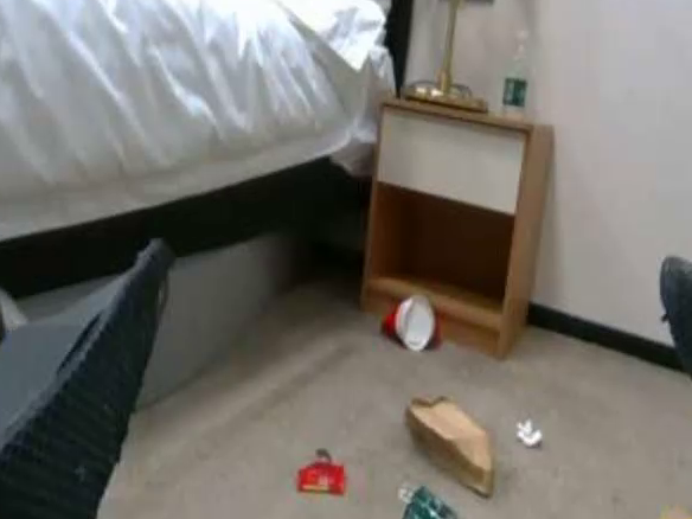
Range to point (439, 167)?
A) 9.9 ft B) 15.1 ft C) 4.3 ft D) 6.5 ft
C

Point (485, 52): how much farther than point (20, 167)?
A) 2.7 ft B) 4.8 ft
A

Estimate how far from the lens point (375, 286) is.
A) 4.8 ft B) 7.4 ft
A

What's the depth of point (542, 338) in this frame?
A) 4.8 ft B) 10.4 ft
A

Compute the norm of the vector from point (422, 229) to point (454, 481).
A) 4.6 ft B) 2.5 ft C) 8.2 ft
B

